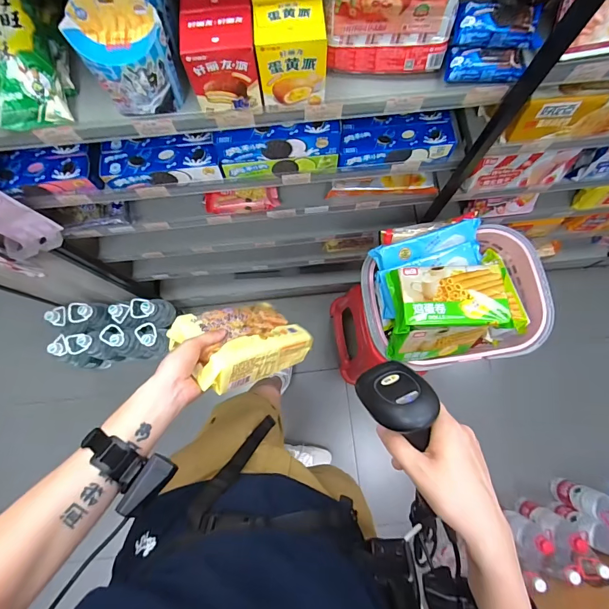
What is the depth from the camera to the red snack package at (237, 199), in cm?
81.2
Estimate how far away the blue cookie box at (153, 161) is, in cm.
67.2
